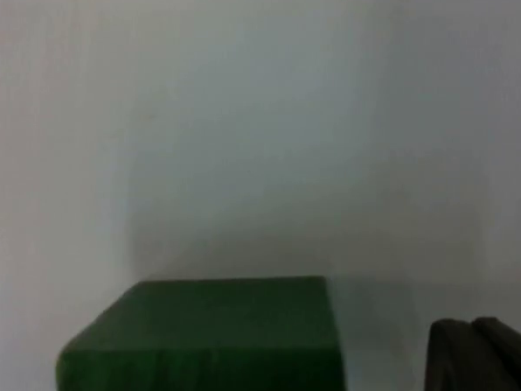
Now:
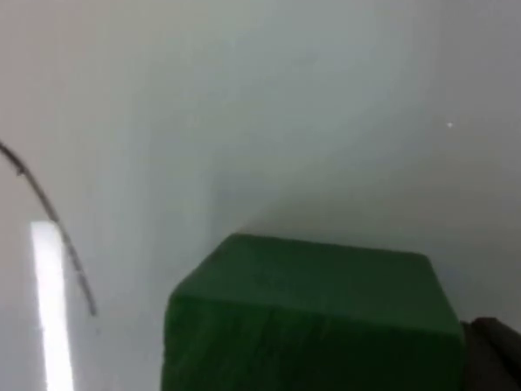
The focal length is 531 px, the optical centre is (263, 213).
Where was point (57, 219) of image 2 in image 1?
out of view
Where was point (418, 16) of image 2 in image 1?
[246, 89]
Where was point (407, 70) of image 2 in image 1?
[237, 136]
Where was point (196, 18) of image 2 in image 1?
[42, 72]
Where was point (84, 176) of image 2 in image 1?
out of view
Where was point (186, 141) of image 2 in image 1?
[28, 187]
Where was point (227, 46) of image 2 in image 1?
[72, 100]
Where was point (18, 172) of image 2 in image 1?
out of view
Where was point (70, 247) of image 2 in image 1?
out of view
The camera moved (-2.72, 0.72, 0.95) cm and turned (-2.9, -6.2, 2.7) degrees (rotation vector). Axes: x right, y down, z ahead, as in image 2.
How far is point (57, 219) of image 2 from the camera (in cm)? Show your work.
Same point in image 1: out of view, so can't triangulate
Depth by eye ~ 15.0 cm
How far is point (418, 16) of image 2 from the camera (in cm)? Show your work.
Same point in image 1: (246, 89)
Lens distortion: small
Without the rotation = (246, 89) rotated by (2.9, 6.2, -2.7) degrees = (297, 60)
Disparity in x = 297 - 418 = -121 px
Pixels from centre = 297 - 263 = 34 px
Depth = (focal length * move right - pixels from centre * move ahead) / disparity = (531 * (-2.72) - 34 * 0.95) / (-121) = (-1444.32 - 32.3) / (-121) = -1476.62 / (-121) = 12.2 cm
